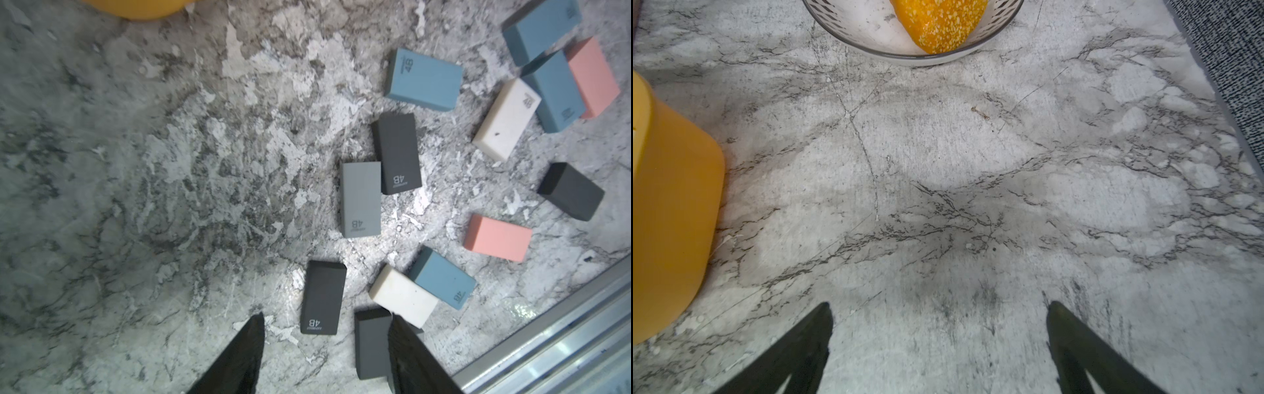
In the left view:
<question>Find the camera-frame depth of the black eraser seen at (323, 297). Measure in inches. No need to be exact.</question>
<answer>~6 in</answer>
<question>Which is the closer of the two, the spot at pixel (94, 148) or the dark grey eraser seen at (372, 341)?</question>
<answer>The dark grey eraser seen at (372, 341)</answer>
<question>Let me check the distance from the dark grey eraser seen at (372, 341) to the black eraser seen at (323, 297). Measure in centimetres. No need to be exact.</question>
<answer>~6 cm</answer>
